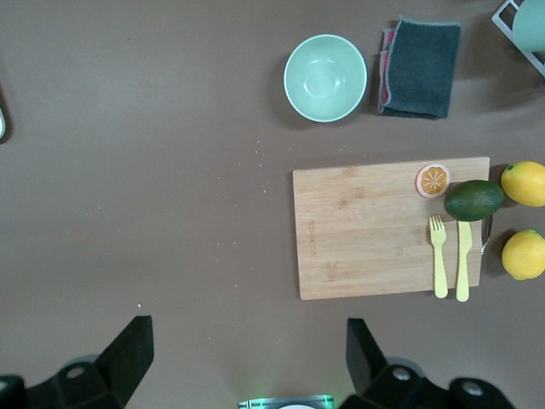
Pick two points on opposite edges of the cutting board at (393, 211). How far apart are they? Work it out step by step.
Physical size ~ 23.6 cm
Edge pixels: (390, 163), (399, 292)
Size in the image = sqrt((399 - 390)**2 + (292 - 163)**2) = 129 px
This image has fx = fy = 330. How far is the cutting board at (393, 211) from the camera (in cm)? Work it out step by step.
Distance = focal length * physical size / size in the image = 330 * 23.6 / 129 = 60.4 cm
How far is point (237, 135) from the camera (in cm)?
54.3
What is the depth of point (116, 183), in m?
0.561
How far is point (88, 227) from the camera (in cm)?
57.9
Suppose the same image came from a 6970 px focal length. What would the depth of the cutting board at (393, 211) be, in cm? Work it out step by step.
Distance = focal length * physical size / size in the image = 6970 * 23.6 / 129 = 1275.1 cm
